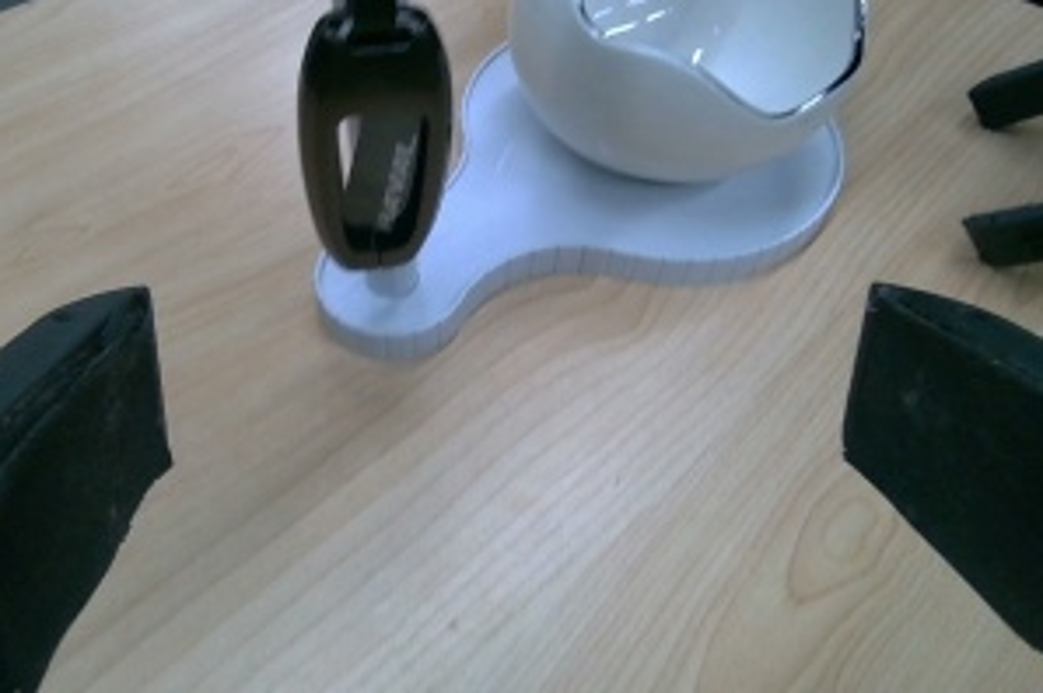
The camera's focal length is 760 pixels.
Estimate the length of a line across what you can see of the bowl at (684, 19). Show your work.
Physical size: about 13.3 cm
Opposite edges: (513, 14), (862, 26)
Size in the image = sqrt((862 - 513)^2 + (26 - 14)^2) = 349 px
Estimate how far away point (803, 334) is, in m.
0.283
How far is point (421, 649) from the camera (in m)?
0.214
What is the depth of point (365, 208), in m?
0.222
